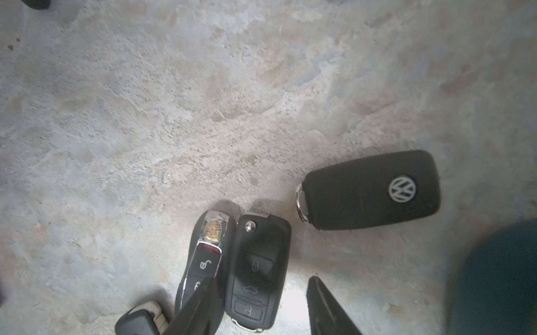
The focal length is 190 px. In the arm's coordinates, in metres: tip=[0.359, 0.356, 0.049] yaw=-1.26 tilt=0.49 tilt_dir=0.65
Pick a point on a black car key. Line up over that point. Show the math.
Black car key: pixel (260, 249)
Spot straight below the gripper: (268, 265)
Error right in the picture ≈ -0.005 m
Error up in the picture ≈ 0.008 m
Picture right, in the arm's axes = (cos(yaw), sin(yaw)) = (cos(-1.26), sin(-1.26)) = (0.306, -0.952)
Picture up, in the arm's axes = (-sin(yaw), cos(yaw)) = (0.952, 0.306)
Move = error right × picture right + error up × picture up = -0.005 × (0.306, -0.952) + 0.008 × (0.952, 0.306) = (0.006, 0.007) m
Goal = tip + move = (0.359, 0.356) + (0.006, 0.007) = (0.365, 0.363) m
Distance to move = √(0.006² + 0.007²) = 0.009 m
Lined up already (within 0.02 m)? 0.009 < 0.02, so yes
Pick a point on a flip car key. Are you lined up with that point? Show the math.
Flip car key: pixel (379, 190)
Spot straight below the gripper: (268, 265)
Error right in the picture ≈ 0.058 m
Error up in the picture ≈ 0.043 m
Picture right, in the arm's axes = (cos(yaw), sin(yaw)) = (cos(-1.26), sin(-1.26)) = (0.306, -0.952)
Picture up, in the arm's axes = (-sin(yaw), cos(yaw)) = (0.952, 0.306)
Move = error right × picture right + error up × picture up = 0.058 × (0.306, -0.952) + 0.043 × (0.952, 0.306) = (0.059, -0.042) m
Goal = tip + move = (0.359, 0.356) + (0.059, -0.042) = (0.418, 0.314) m
Distance to move = √(0.059² + (-0.042)²) = 0.072 m
Lined up (within 0.02 m)? 0.072 ≥ 0.02, so no
